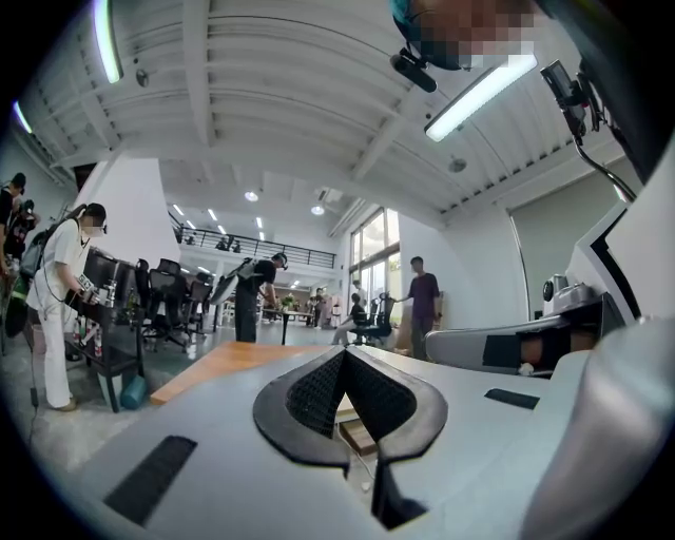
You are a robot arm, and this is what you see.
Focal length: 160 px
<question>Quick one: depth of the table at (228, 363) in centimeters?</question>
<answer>68 cm</answer>
